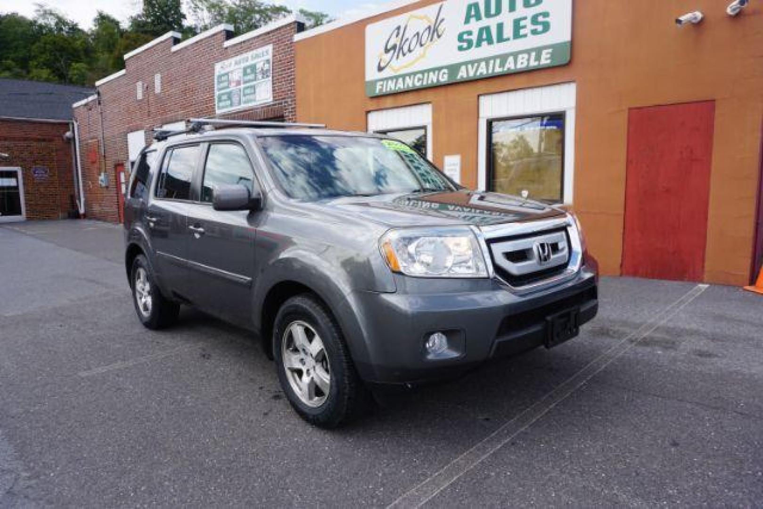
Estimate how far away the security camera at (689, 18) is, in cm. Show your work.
Endpoints: (674, 21), (704, 16)
Actual size ≈ 34.9 cm
Size in pixels = √((704 - 674)² + (21 - 16)²) = 30 px
Focal length ≈ 570 px
Depth = focal length · actual size / size in pixels = 570 · 34.9 / 30 = 663.1 cm
